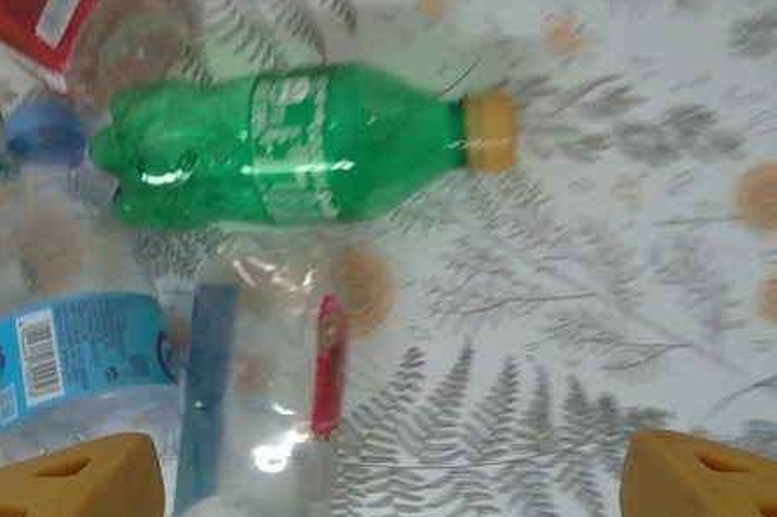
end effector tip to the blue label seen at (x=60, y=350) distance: 19.4cm
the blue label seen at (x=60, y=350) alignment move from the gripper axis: 11.9cm left / 8.0cm down
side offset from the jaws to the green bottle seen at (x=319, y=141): 2.5cm left
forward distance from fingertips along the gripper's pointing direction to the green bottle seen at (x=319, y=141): 15.6cm
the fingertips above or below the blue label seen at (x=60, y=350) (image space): below
